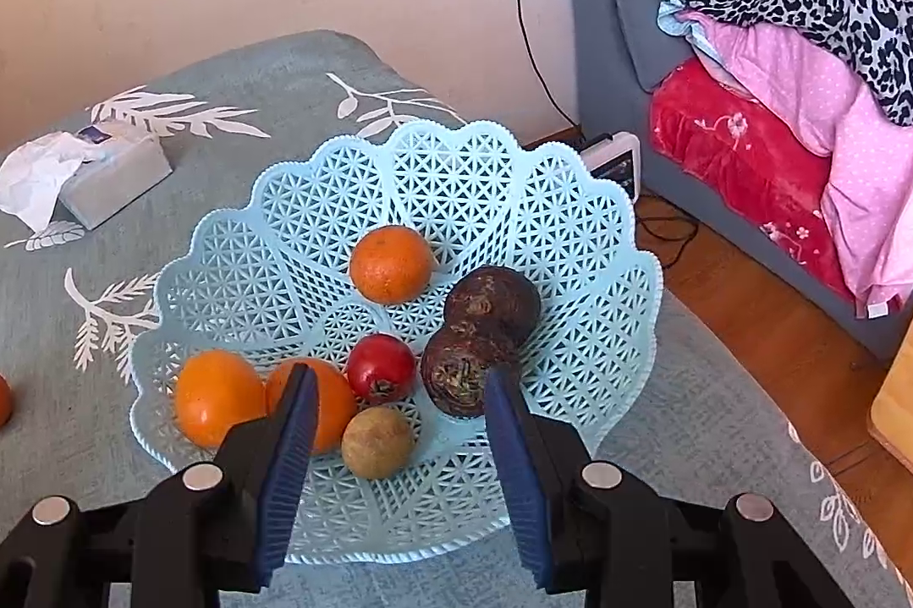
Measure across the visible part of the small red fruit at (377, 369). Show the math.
True size ≈ 2.8 cm
Opposite edges: (346, 369), (415, 369)
Size in pixels = 415 - 346 = 69 px
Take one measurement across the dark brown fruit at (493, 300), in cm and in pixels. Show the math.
True size ≈ 3.9 cm
Opposite edges: (452, 288), (540, 315)
Size in pixels = sqrt((540 - 452)^2 + (315 - 288)^2) = 92 px
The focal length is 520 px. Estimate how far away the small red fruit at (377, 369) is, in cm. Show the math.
Distance = focal length * true size / size in pixels = 520 * 2.8 / 69 = 21.1 cm
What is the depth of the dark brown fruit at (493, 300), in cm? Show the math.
Distance = focal length * true size / size in pixels = 520 * 3.9 / 92 = 22.0 cm
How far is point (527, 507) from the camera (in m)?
0.08
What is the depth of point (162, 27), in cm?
97.4
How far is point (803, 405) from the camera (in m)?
0.80
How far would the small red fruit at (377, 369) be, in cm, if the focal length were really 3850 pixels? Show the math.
Distance = focal length * true size / size in pixels = 3850 * 2.8 / 69 = 156.2 cm
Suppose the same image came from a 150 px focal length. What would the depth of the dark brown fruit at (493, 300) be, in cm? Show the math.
Distance = focal length * true size / size in pixels = 150 * 3.9 / 92 = 6.4 cm
